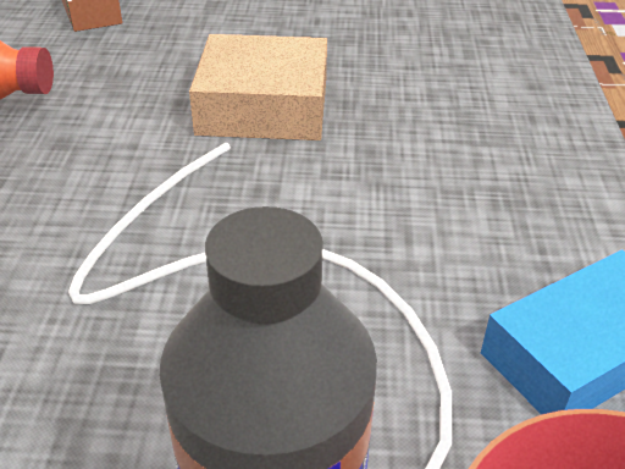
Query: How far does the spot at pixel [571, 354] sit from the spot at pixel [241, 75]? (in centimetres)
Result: 27.6 centimeters
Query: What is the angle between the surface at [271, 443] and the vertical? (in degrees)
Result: 32°
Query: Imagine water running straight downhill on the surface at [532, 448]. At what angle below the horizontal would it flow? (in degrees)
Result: 90°
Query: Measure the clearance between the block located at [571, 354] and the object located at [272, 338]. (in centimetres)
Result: 9.6 centimeters
